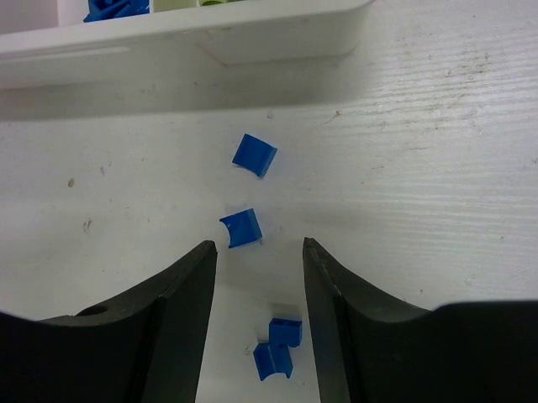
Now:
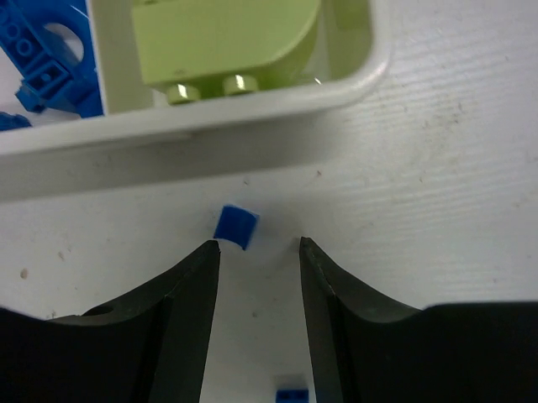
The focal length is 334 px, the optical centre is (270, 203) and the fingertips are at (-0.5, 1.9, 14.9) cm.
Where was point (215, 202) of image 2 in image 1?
[238, 132]
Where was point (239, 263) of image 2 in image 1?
[253, 190]
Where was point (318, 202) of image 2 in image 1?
[334, 141]
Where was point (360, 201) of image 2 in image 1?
[375, 143]
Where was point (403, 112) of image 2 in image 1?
[427, 59]
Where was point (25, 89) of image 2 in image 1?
[92, 14]
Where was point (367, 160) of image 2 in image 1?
[387, 104]
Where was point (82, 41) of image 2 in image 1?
out of view
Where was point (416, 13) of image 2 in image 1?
out of view
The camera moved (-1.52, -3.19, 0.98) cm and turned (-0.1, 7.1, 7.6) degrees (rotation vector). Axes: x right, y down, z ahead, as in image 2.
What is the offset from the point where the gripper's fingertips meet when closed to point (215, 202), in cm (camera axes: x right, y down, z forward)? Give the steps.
In image 1: (238, 132)
Lens distortion: small
Without the rotation = (238, 132) rotated by (0.1, -7.1, -7.6) degrees = (186, 138)
Parallax in y = 138 - 202 = -64 px
Pixels from centre = 138 - 203 = -65 px
Depth = (focal length * move down - pixels from centre * move ahead) / parallax = (334 * (-3.19) - (-65) * 0.98) / (-64) = (-1065.46 - (-63.7)) / (-64) = -1001.76 / (-64) = 15.7 cm
Right of the camera = (x - centre x) * depth / focal length = (215 - 270) * 15.7 / 334 = -2.6 cm
Down from the camera = (y - centre y) * depth / focal length = (202 - 203) * 15.7 / 334 = 0.0 cm
From the fingertips = (right, down, depth) - fingertips = (-2.6, 0.0, 15.7) - (-0.5, 1.9, 14.9) = (-2.1, -1.9, 0.8) cm
Between the fingers? no
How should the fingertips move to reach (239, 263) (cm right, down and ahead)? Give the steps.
In image 1: (253, 190)
Lens distortion: small
Without the rotation = (253, 190) rotated by (0.1, -7.1, -7.6) degrees = (209, 194)
Parallax in y = 194 - 263 = -69 px
Pixels from centre = 194 - 203 = -9 px
Depth = (focal length * move down - pixels from centre * move ahead) / parallax = (334 * (-3.19) - (-9) * 0.98) / (-69) = (-1065.46 - (-8.82)) / (-69) = -1056.64 / (-69) = 15.3 cm
Right of the camera = (x - centre x) * depth / focal length = (239 - 270) * 15.3 / 334 = -1.4 cm
Down from the camera = (y - centre y) * depth / focal length = (263 - 203) * 15.3 / 334 = 2.7 cm
From the fingertips = (right, down, depth) - fingertips = (-1.4, 2.7, 15.3) - (-0.5, 1.9, 14.9) = (-0.9, 0.8, 0.4) cm
Between the fingers? yes
